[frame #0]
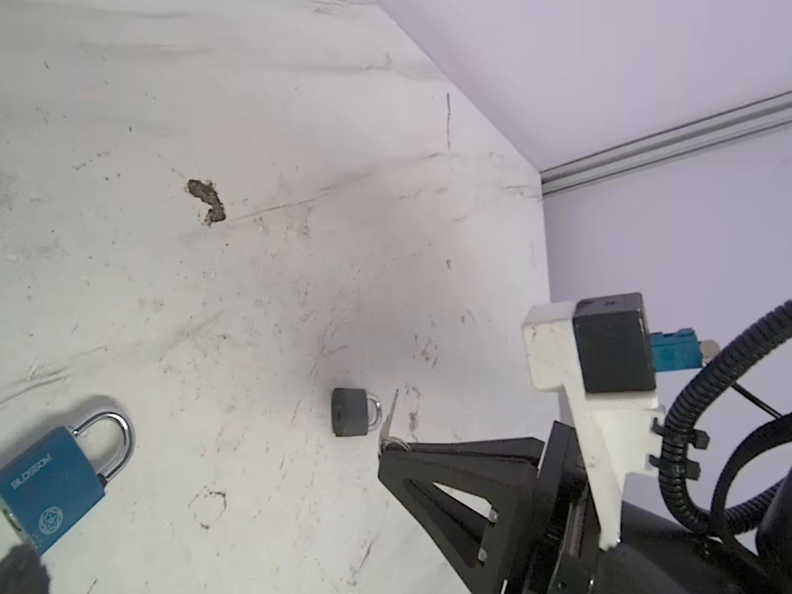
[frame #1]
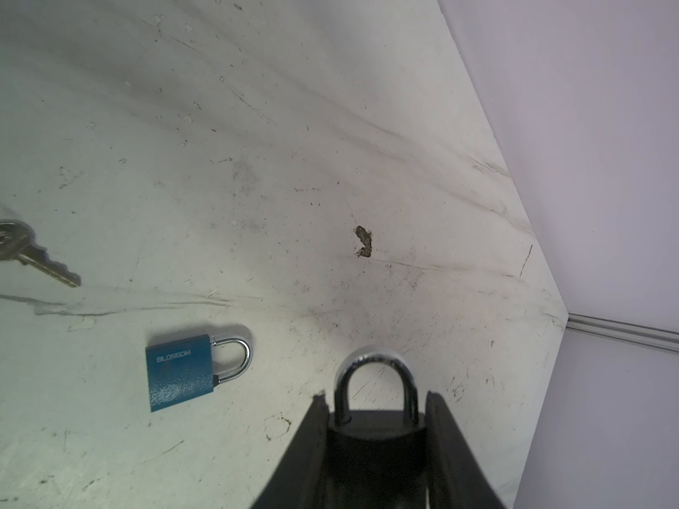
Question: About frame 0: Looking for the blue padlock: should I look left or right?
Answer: left

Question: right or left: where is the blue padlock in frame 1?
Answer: left

